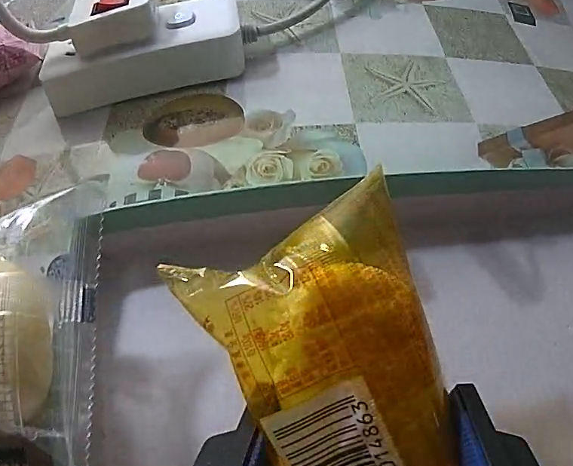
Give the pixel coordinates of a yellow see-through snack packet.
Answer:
(333, 348)

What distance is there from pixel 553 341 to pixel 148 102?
23.7cm

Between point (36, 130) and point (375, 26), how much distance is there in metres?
0.22

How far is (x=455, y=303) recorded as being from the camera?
7.09 inches

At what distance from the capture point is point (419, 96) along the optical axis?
244mm

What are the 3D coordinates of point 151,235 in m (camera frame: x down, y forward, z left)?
(0.000, 0.181, 0.054)

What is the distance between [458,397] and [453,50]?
24.1cm

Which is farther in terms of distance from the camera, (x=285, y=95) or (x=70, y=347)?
(x=285, y=95)

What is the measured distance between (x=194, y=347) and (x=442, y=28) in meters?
0.25

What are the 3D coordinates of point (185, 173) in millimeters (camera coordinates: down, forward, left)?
(-29, 218, 49)

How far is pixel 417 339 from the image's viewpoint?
0.10 m

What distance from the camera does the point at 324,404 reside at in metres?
0.09

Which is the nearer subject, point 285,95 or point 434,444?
point 434,444

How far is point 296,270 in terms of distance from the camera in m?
0.10

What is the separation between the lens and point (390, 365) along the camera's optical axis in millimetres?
95

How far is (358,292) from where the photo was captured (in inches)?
3.84

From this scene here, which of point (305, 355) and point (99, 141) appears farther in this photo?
point (99, 141)

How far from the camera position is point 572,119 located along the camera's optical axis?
0.24m
